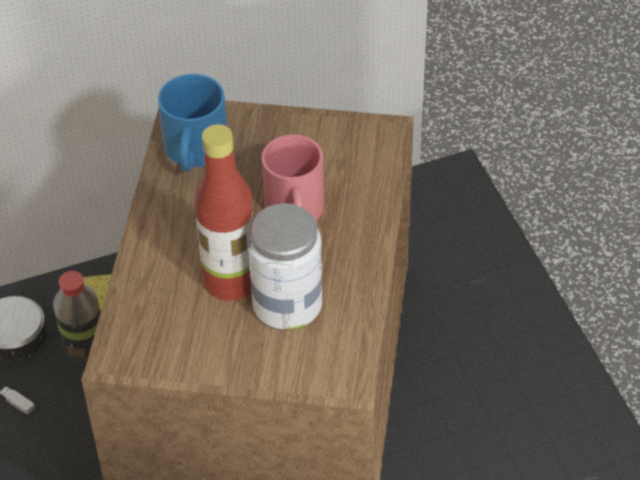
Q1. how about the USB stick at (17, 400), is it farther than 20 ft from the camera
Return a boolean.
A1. False

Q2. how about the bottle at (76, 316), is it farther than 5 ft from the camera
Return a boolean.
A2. True

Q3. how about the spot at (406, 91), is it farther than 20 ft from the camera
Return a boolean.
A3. False

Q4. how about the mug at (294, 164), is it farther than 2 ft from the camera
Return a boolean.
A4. True

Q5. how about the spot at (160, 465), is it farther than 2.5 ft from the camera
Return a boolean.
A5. True

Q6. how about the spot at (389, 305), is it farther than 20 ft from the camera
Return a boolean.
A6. False

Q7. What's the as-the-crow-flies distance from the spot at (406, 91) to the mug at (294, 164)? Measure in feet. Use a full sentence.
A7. Measured point to point, the spot at (406, 91) and the mug at (294, 164) are 2.2 ft apart.

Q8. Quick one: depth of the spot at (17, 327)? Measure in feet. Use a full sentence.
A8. Relative to the camera, the spot at (17, 327) sits at a depth of 6.8 ft.

